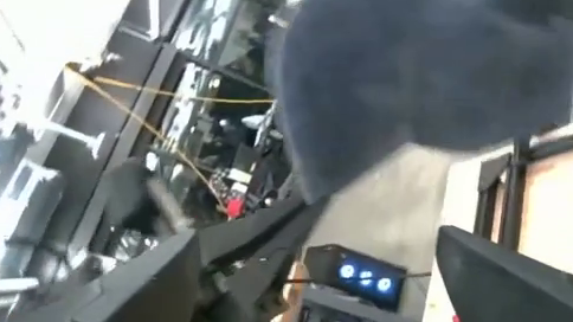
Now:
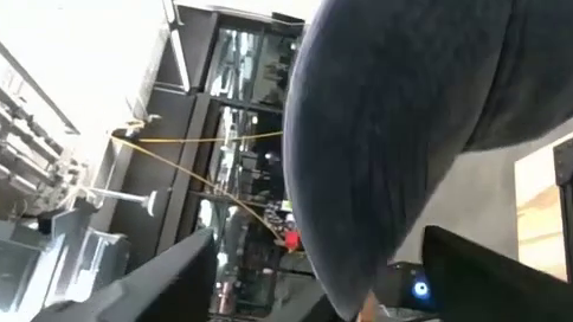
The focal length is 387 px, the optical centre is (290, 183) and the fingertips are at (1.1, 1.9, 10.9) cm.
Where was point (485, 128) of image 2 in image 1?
[438, 127]
